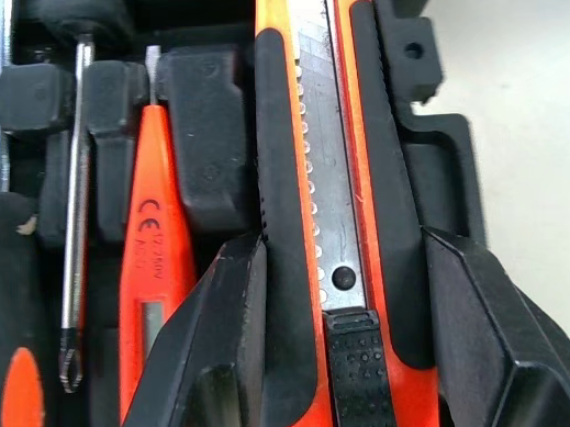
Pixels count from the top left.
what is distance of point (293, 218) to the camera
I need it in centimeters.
roughly 8.9 cm

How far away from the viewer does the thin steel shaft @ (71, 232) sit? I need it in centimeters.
roughly 10.7 cm

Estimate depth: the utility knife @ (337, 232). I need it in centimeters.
roughly 9.4 cm

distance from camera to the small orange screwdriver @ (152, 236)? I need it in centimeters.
roughly 10.2 cm

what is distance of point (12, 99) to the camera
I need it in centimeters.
roughly 11.3 cm

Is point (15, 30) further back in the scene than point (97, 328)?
yes

